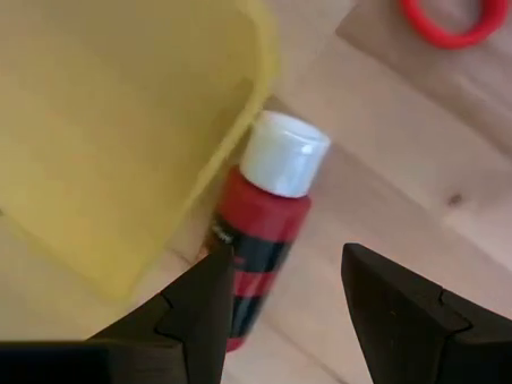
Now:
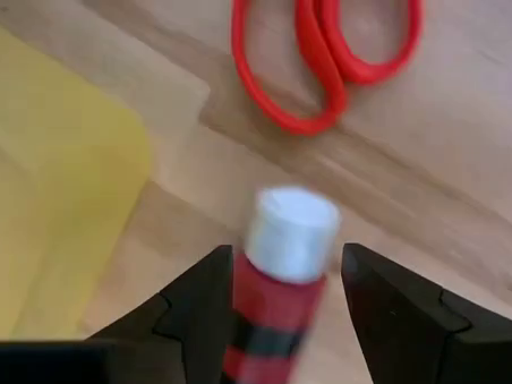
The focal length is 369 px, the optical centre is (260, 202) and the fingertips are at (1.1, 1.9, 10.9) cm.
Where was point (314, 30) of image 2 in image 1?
out of view
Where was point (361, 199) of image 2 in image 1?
[499, 127]
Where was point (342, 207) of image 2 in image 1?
[472, 134]
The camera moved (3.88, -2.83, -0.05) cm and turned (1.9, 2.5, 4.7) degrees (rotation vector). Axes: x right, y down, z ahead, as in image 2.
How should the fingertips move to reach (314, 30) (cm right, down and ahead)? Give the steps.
Same point in image 1: out of view, so can't triangulate
Depth by eye ≈ 11.2 cm
Right of the camera = (x - centre x) · depth / focal length = (314 - 260) · 11.2 / 369 = 1.6 cm
Down from the camera = (y - centre y) · depth / focal length = (30 - 202) · 11.2 / 369 = -5.2 cm
From the fingertips = (right, down, depth) - fingertips = (1.6, -5.2, 11.2) - (1.1, 1.9, 10.9) = (0.5, -7.1, 0.3) cm
Between the fingers? no
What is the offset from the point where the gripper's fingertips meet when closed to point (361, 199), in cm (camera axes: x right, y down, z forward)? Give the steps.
Same point in image 1: (499, 127)
Lens distortion: small
Corrected for the turn = (499, 127) rotated by (-1.9, -2.5, -4.7) degrees = (469, 123)
Shift in x = 469 - 361 = 108 px
Pixels from centre = 469 - 260 = 209 px
Depth = (focal length · move right - pixels from centre · move ahead) / shift = (369 · 3.88 - 209 · (-0.05)) / 108 = (1431.72 - (-10.45)) / 108 = 1442.17 / 108 = 13.4 cm
Right of the camera = (x - centre x) · depth / focal length = (361 - 260) · 13.4 / 369 = 3.7 cm
Down from the camera = (y - centre y) · depth / focal length = (199 - 202) · 13.4 / 369 = -0.1 cm
From the fingertips = (right, down, depth) - fingertips = (3.7, -0.1, 13.4) - (1.1, 1.9, 10.9) = (2.6, -2.0, 2.5) cm
Between the fingers? no
